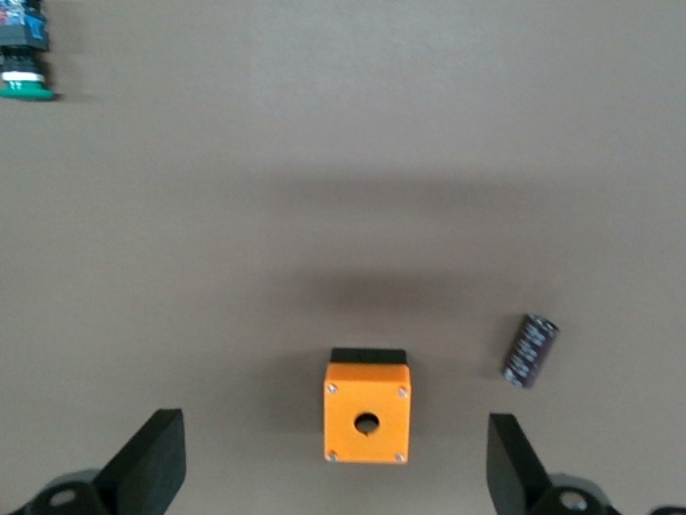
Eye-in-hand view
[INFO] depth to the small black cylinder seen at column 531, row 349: 458 mm
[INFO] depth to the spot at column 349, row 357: 482 mm
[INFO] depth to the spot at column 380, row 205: 453 mm
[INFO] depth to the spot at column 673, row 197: 433 mm
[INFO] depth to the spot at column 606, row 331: 474 mm
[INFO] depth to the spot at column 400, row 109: 428 mm
